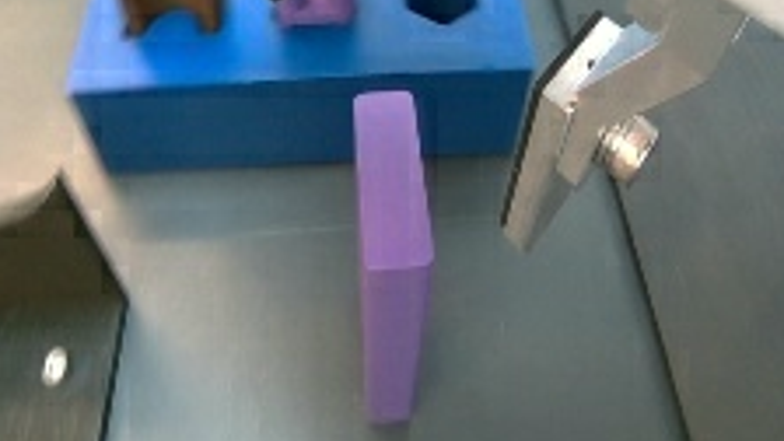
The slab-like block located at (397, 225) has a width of 20 mm.
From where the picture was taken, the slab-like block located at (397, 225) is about 164 mm away.
